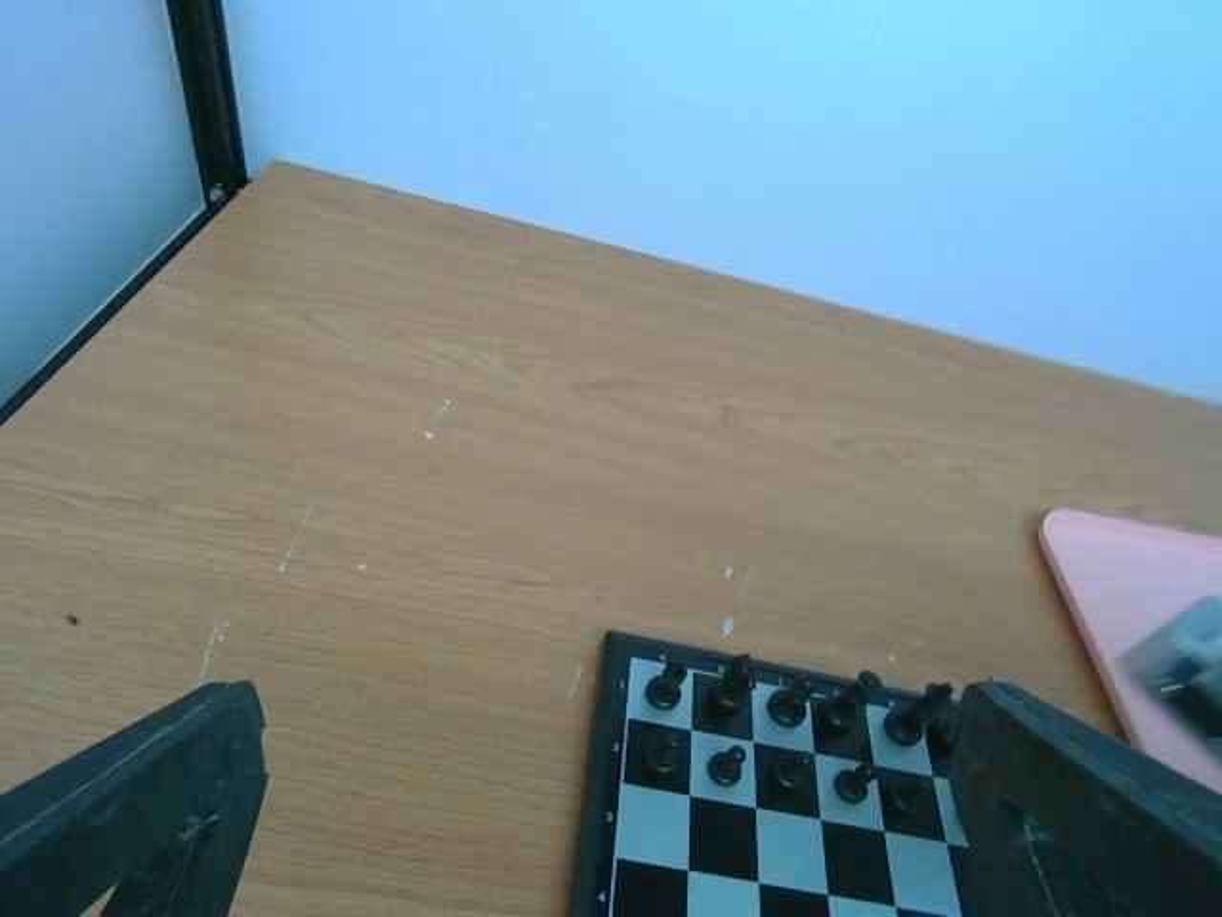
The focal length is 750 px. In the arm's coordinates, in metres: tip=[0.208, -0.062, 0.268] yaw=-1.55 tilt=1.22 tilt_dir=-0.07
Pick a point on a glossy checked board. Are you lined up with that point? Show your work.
Glossy checked board: pixel (676, 841)
Going straight down, the gripper lands: below the picture
Offset right in the picture ≈ 0.086 m
Offset up in the picture ≈ 0.067 m
Picture right, in the arm's axes = (cos(yaw), sin(yaw)) = (cos(-1.55), sin(-1.55)) = (0.021, -1.000)
Picture up, in the arm's axes = (-sin(yaw), cos(yaw)) = (1.000, 0.021)
Move = offset right × picture right + offset up × picture up = 0.086 × (0.021, -1.000) + 0.067 × (1.000, 0.021) = (0.069, -0.085) m
Target = tip + move = (0.208, -0.062) + (0.069, -0.085) = (0.277, -0.147) m
Length of the move = √(0.069² + (-0.085)²) = 0.109 m
Lined up (within 0.02 m)? 0.109 ≥ 0.02, so no
